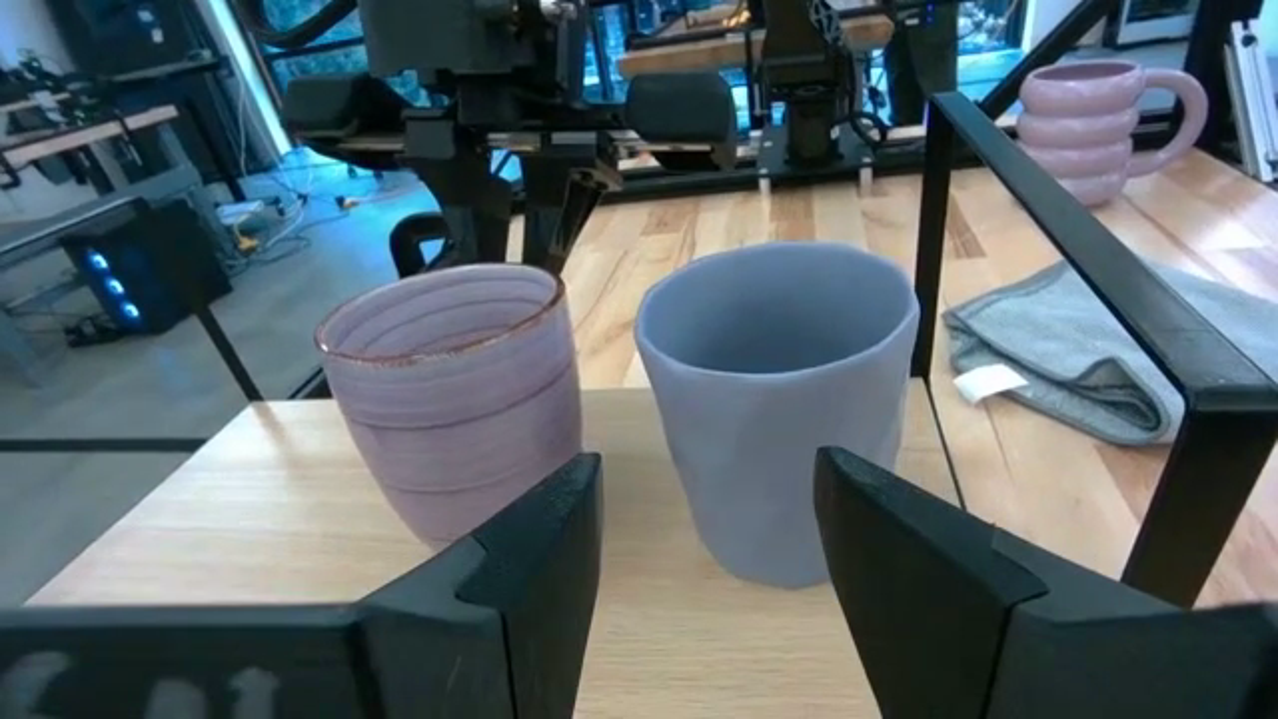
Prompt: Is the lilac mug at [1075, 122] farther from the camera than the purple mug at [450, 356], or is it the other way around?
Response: The lilac mug.

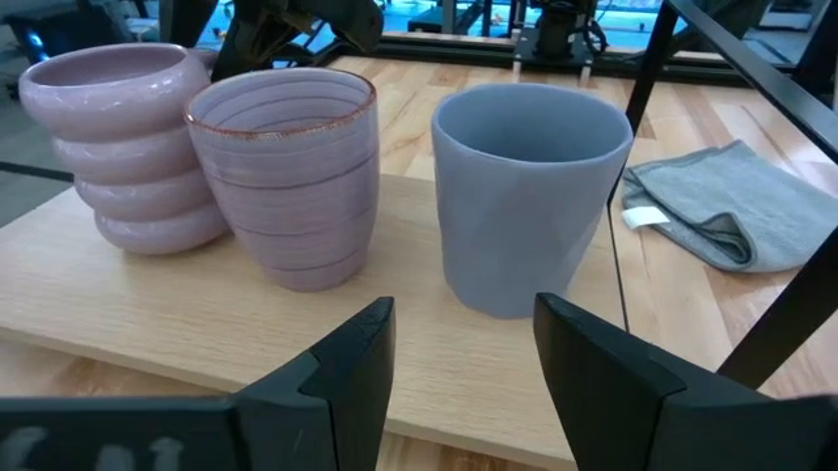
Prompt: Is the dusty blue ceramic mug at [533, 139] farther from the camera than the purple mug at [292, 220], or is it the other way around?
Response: The dusty blue ceramic mug.

